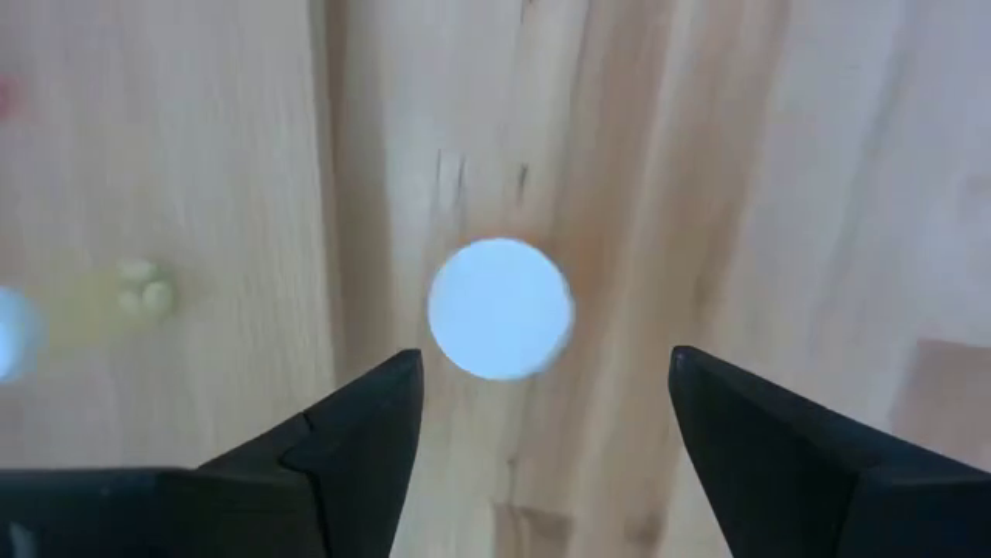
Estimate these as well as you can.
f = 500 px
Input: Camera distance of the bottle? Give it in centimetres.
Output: It's about 15.8 centimeters away.
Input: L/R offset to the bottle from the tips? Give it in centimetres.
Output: For the bottle: 1.1 centimeters left.
